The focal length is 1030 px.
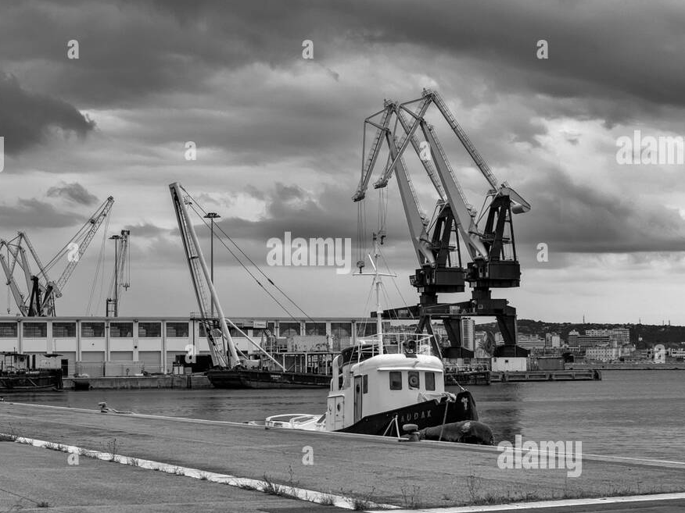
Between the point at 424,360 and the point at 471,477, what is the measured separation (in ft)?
74.1

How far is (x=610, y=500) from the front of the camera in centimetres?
1681

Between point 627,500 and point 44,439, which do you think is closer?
point 627,500

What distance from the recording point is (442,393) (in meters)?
41.1

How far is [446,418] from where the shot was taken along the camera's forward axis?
127ft

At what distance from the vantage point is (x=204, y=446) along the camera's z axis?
2751 centimetres

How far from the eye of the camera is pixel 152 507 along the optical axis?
15.4 metres

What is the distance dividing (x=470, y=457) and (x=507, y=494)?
7338 millimetres

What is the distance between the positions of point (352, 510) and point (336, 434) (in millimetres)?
16701

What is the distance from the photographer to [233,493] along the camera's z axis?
17.3 metres

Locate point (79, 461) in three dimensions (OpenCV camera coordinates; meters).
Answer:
(-5.89, 4.59, 22.68)

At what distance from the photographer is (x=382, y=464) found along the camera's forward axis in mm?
23058

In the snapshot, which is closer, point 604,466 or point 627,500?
point 627,500

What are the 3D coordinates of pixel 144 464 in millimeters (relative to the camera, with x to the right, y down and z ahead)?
(-4279, 4494, 21924)

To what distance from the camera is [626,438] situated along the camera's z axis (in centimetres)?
5728

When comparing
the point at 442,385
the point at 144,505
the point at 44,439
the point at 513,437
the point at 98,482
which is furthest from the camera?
the point at 513,437

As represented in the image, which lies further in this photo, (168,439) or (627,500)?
(168,439)

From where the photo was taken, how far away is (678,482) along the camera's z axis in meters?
19.0

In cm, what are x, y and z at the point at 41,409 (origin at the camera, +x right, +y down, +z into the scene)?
(-1482, 754, 4985)

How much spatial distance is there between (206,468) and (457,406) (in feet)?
62.3

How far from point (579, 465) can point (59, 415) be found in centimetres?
2758

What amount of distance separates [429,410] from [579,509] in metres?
23.0

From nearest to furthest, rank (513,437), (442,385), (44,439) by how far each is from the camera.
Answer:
(44,439) → (442,385) → (513,437)
